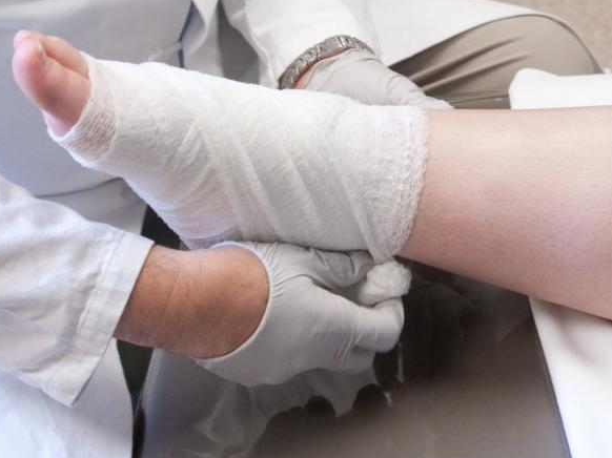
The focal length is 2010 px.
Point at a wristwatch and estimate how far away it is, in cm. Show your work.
Location: (320, 56)
Opposite edges: (279, 78), (363, 40)
Size in the image = √((363 - 279)² + (78 - 40)²) = 92 px
Actual size ≈ 6.1 cm
Distance = focal length · actual size / size in the image = 2010 · 6.1 / 92 = 133.3 cm
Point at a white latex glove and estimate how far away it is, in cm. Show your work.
Location: (318, 315)
Opposite edges: (204, 366), (408, 272)
Size in the image = √((408 - 204)² + (366 - 272)²) = 225 px
Actual size ≈ 12.8 cm
Distance = focal length · actual size / size in the image = 2010 · 12.8 / 225 = 114.3 cm
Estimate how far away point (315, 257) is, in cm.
116.5
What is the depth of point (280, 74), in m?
1.33
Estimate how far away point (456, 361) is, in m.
1.17
